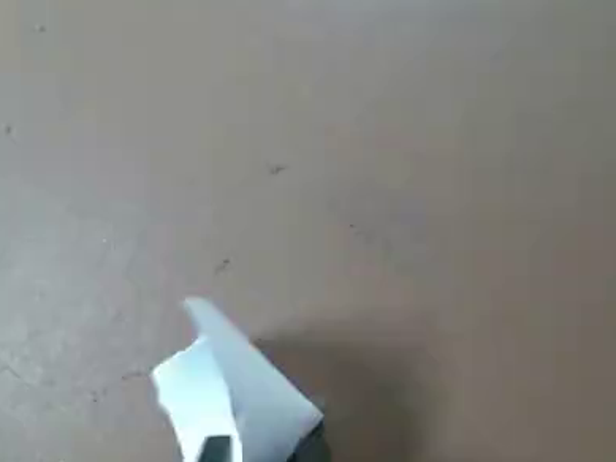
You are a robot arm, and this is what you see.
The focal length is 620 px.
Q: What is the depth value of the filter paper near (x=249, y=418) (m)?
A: 0.143 m
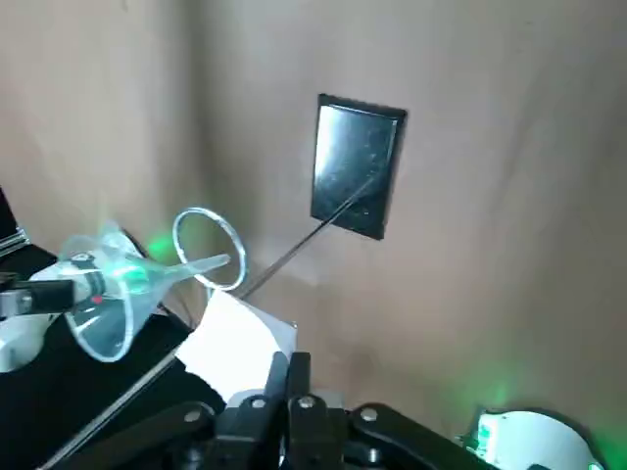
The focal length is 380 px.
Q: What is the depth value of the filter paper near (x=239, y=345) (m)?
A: 0.170 m
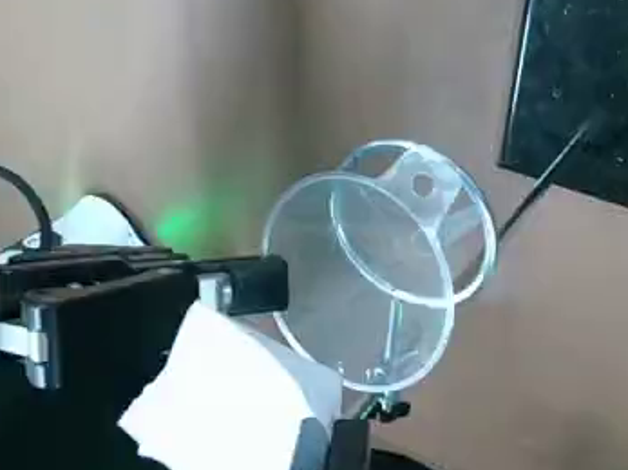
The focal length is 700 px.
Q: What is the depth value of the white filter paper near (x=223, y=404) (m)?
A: 0.176 m
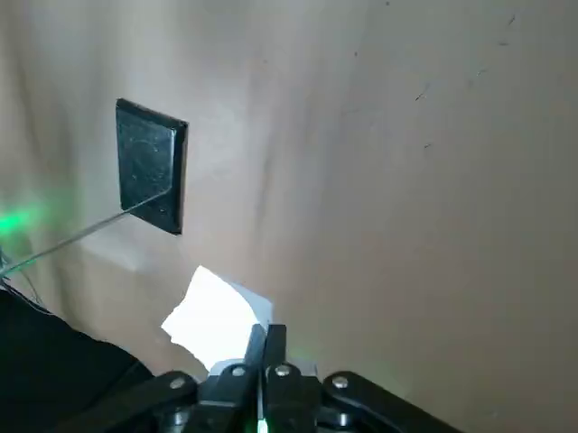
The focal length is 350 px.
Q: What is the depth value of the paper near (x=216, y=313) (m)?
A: 0.173 m
